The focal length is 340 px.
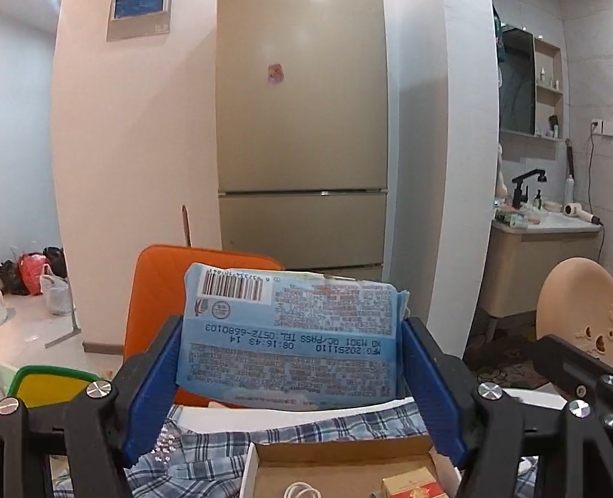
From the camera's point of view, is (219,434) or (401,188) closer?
(219,434)

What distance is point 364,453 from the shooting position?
37.2cm

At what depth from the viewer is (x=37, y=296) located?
210.0 cm

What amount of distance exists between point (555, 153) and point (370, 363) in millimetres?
2191

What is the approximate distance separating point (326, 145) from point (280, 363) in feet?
3.075

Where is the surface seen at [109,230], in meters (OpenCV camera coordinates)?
(-0.943, -0.080, 1.455)

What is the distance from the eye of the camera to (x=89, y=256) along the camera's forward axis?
1481mm

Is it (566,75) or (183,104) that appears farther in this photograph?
(566,75)

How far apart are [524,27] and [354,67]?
1.422 meters

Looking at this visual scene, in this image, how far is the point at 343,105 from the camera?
94.1 centimetres

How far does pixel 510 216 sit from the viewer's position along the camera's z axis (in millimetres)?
1206

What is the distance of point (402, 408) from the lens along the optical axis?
18.76 inches

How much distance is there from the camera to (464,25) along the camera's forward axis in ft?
3.160

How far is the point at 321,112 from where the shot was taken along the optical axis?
36.98 inches

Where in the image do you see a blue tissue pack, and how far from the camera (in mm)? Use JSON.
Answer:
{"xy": [290, 338], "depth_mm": 101}

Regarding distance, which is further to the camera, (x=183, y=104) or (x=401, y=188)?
(x=401, y=188)

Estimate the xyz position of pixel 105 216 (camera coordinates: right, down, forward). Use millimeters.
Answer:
(-959, -146, 1432)
